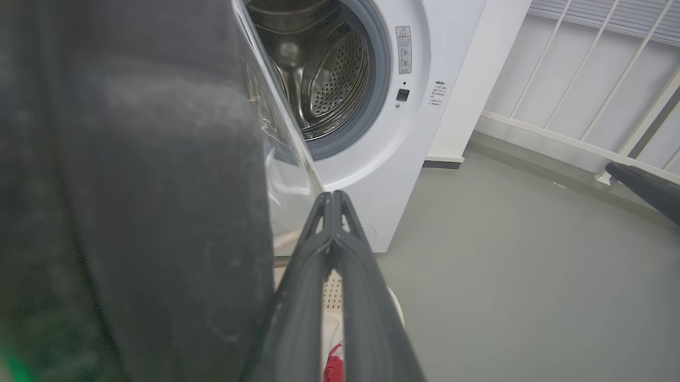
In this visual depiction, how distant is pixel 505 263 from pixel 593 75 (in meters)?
1.335

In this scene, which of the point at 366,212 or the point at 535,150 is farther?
the point at 535,150

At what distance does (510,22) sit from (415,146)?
3.087 ft

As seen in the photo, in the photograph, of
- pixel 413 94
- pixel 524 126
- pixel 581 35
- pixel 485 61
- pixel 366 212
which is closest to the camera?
pixel 413 94

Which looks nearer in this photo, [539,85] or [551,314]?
[551,314]

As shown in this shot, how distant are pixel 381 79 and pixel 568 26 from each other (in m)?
1.601

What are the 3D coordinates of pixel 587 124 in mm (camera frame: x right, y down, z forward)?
(1494, -347, 1483)

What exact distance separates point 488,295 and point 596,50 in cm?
154.6

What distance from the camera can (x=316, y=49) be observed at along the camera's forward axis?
2.711 ft

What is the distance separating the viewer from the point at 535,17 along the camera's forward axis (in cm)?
142.1

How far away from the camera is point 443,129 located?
128.4 centimetres

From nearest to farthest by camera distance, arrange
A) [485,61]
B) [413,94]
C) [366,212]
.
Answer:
[413,94]
[366,212]
[485,61]

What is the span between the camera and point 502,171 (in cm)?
151.6

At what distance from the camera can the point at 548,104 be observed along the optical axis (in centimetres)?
155.8

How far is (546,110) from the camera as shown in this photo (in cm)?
157.5

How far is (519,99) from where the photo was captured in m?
1.621

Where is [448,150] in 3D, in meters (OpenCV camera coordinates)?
(0.585, -0.172, 1.369)

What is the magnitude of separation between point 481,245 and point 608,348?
422 mm

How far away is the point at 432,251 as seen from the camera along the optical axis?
865 millimetres

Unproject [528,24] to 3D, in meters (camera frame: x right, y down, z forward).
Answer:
(1.107, -0.922, 1.449)

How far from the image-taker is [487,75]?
117.7 cm

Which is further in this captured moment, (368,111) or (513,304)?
(513,304)

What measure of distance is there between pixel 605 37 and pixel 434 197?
4.303 feet
